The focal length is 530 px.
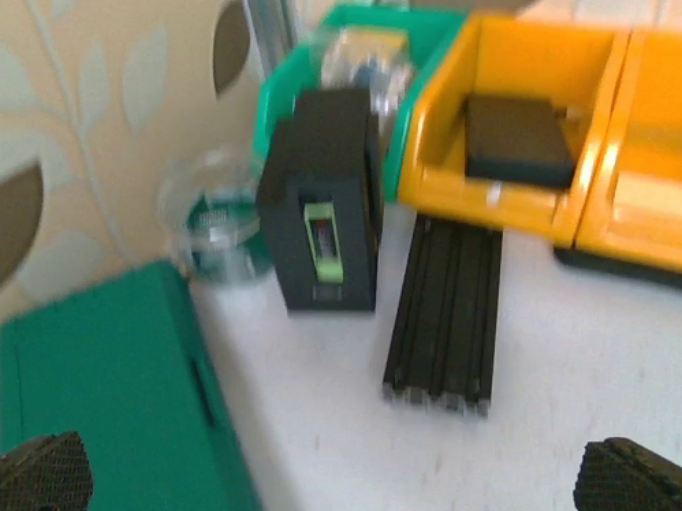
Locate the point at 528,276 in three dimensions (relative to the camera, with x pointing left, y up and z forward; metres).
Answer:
(-0.124, -0.014, 0.353)

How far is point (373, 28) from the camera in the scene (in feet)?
1.576

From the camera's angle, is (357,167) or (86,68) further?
(86,68)

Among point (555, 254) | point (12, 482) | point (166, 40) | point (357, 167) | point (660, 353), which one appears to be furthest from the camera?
point (166, 40)

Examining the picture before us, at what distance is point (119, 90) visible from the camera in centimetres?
39.7

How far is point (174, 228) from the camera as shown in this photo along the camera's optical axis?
0.358 m

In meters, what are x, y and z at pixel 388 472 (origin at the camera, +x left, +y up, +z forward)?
(-0.026, -0.117, 0.282)

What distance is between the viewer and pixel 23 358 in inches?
12.41

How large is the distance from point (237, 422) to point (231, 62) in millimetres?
343

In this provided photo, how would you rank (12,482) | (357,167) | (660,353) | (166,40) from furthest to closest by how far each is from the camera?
(166,40), (660,353), (357,167), (12,482)

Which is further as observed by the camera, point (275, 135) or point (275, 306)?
point (275, 306)

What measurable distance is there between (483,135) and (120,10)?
0.274 m

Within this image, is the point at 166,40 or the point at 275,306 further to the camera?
the point at 166,40

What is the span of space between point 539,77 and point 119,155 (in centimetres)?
34.4

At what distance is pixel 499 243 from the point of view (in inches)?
13.88

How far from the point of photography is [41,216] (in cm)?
36.1

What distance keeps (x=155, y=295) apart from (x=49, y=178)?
0.393 ft

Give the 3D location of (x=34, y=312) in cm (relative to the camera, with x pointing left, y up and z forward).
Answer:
(19.9, -3.7, 34.0)

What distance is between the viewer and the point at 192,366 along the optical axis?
0.293 metres

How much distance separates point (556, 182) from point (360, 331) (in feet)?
0.552

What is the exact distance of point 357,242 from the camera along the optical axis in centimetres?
30.0

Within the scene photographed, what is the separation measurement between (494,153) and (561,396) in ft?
0.560

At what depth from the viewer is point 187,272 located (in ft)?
1.238
